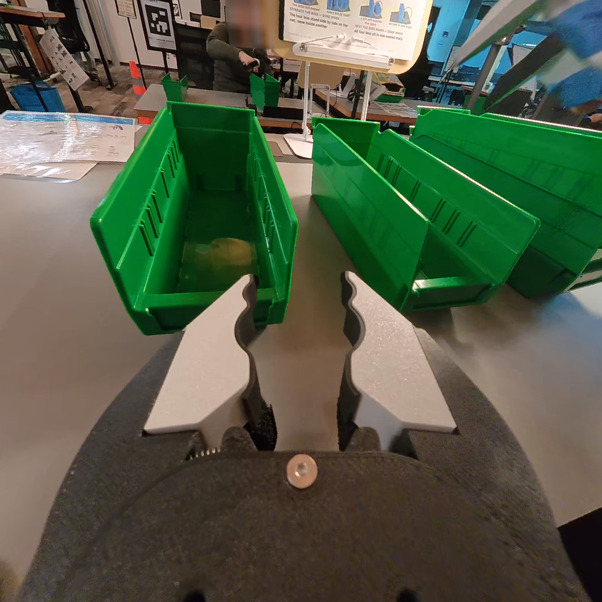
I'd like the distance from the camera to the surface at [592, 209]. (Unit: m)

It's 0.221 m away.

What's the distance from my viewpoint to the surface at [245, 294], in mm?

Its depth is about 112 mm.

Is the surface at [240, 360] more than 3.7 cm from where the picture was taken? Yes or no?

Yes.

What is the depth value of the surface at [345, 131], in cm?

Approximately 36.4 cm.

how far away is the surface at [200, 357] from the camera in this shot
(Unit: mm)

About 81 mm.

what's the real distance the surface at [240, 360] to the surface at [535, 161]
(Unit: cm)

That's roughly 34.4 cm.

